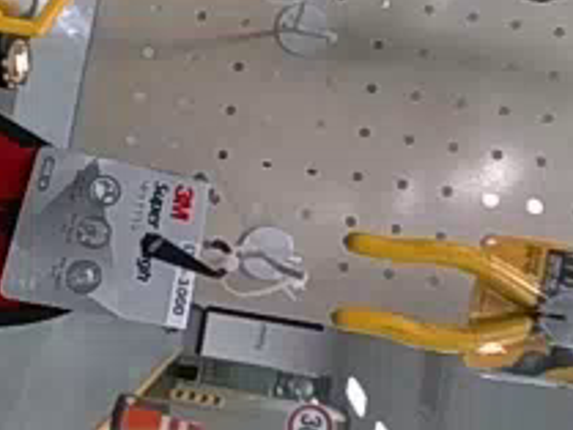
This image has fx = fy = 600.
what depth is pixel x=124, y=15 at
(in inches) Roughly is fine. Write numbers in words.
Fifteen inches
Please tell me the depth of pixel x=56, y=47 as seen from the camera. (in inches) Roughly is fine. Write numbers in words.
Forty-two inches
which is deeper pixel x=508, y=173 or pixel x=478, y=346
Pixel x=508, y=173
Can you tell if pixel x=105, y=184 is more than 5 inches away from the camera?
Yep
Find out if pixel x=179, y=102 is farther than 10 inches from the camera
Yep
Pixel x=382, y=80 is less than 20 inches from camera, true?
Yep
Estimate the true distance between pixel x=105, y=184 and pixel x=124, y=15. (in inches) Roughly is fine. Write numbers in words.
Six inches
